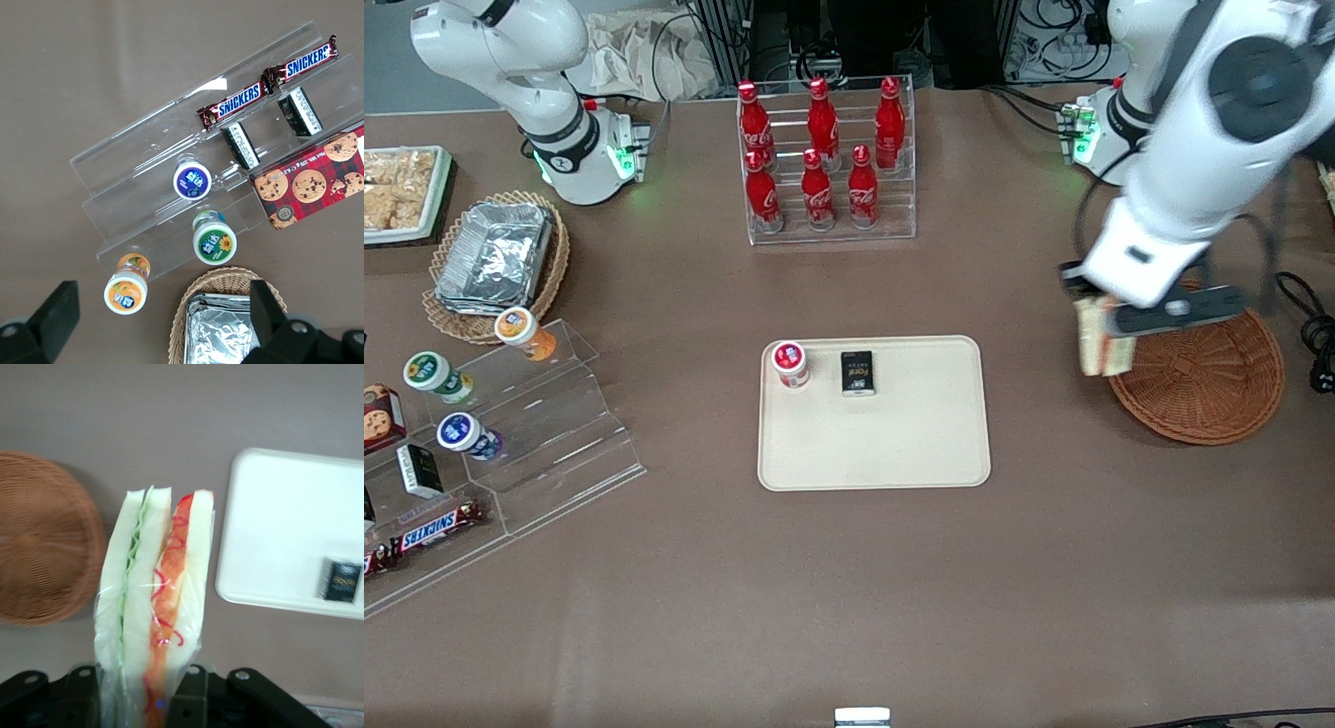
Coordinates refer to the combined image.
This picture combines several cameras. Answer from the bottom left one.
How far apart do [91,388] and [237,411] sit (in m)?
0.23

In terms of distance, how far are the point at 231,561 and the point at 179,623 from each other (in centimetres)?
40.8

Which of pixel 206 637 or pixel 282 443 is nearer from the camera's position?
pixel 282 443

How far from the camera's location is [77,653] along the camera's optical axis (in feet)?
1.93

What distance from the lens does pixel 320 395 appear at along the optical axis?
0.45m

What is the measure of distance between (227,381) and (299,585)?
360 millimetres

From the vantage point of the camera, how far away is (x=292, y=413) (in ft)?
1.51

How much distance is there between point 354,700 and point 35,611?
637 mm

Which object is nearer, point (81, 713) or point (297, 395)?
point (81, 713)

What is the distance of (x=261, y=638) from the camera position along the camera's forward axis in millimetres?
556

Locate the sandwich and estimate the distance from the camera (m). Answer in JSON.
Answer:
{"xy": [156, 600], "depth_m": 0.125}

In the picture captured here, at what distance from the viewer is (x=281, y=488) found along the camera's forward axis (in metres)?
0.49

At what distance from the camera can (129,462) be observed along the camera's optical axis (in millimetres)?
492

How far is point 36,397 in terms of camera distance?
476 mm

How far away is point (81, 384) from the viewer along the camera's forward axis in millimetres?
468

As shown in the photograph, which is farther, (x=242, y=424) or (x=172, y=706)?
(x=242, y=424)

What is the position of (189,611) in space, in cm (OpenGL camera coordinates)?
(0.3, -2.8, -12.6)

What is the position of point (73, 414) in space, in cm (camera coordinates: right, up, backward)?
(-17.7, 21.2, -47.9)
